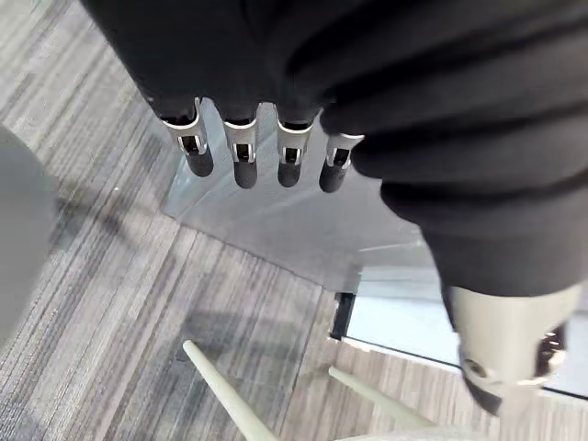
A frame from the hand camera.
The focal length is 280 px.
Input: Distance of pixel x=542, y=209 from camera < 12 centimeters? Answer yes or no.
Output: yes
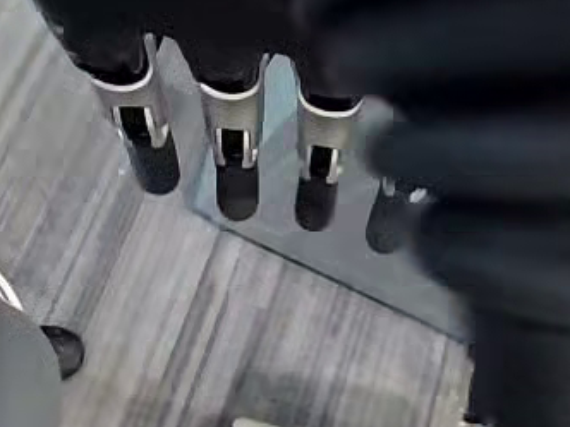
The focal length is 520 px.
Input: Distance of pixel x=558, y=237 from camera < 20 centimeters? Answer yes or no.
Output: yes
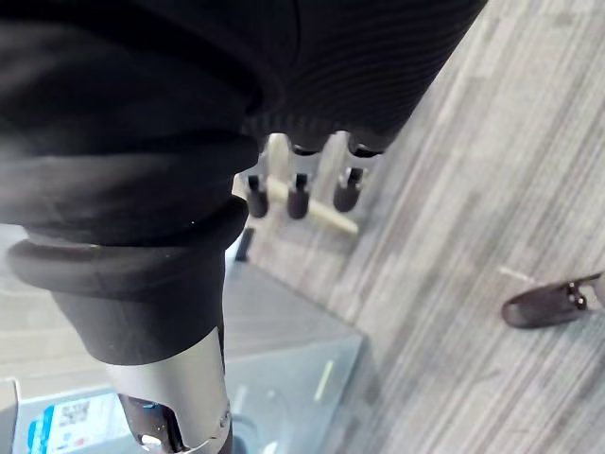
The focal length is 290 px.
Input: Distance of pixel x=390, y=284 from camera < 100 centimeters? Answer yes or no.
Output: yes
